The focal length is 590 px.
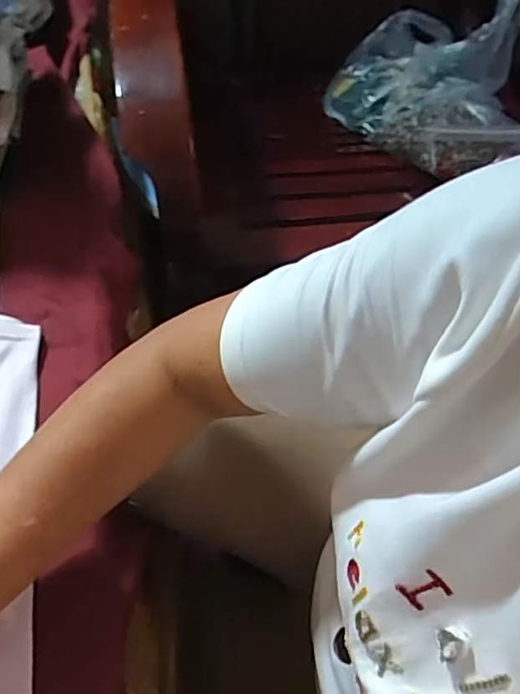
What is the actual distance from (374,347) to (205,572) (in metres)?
0.57

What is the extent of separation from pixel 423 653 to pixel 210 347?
0.21 meters

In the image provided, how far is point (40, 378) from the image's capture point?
52.3 cm

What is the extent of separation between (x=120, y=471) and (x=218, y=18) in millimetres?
904

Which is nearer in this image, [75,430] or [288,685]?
[75,430]

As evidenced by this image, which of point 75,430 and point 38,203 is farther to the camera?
point 38,203

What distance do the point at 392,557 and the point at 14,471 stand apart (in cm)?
23.6

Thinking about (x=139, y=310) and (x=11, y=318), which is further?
(x=139, y=310)

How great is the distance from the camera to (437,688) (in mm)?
273

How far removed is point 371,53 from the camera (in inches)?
38.04

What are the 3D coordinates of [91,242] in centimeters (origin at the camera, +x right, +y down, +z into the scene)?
(-17.9, -11.0, 64.1)

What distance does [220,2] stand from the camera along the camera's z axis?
98.4cm

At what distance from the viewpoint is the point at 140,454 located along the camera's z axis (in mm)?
374

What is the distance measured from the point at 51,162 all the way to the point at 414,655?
0.59 metres

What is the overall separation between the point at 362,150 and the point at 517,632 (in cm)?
78.8

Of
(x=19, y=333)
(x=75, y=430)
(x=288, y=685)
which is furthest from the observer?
(x=288, y=685)

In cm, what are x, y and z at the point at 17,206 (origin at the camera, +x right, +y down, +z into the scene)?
(-24.3, -14.0, 60.8)

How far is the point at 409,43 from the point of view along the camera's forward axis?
0.97 metres

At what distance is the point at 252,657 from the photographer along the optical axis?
0.74 meters

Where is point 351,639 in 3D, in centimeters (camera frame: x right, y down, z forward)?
(5.0, 16.0, 31.1)

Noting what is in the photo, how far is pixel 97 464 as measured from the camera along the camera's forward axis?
1.186 feet

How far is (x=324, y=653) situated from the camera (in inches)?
16.57

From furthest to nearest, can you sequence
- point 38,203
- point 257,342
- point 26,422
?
point 38,203 → point 26,422 → point 257,342
